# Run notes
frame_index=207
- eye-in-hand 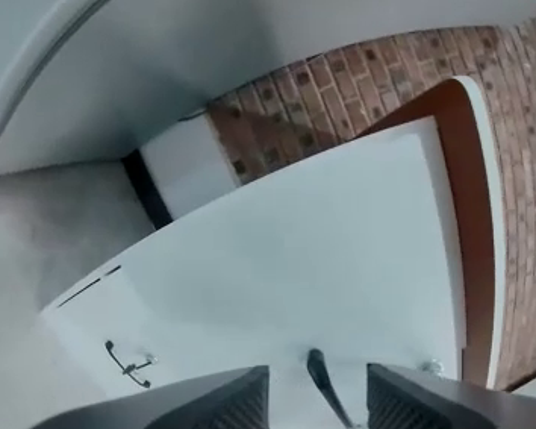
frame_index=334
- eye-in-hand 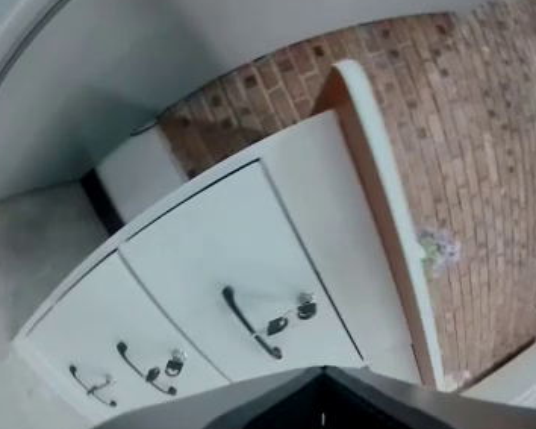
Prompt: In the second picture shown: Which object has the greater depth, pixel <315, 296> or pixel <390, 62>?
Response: Looks like pixel <390, 62>.

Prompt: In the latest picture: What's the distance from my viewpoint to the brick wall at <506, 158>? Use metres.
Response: 0.644 m or so.

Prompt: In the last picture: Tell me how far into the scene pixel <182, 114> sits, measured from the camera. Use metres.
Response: 0.751 m or so.

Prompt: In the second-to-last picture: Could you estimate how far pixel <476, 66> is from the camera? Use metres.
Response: I'd say 0.553 m.

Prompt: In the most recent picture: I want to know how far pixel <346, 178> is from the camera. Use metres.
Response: Maybe 0.211 m.

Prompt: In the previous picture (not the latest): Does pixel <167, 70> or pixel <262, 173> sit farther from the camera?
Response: Pixel <262, 173> is the more distant one.

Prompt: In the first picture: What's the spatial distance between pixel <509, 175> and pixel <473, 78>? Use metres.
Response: I get 0.401 m.

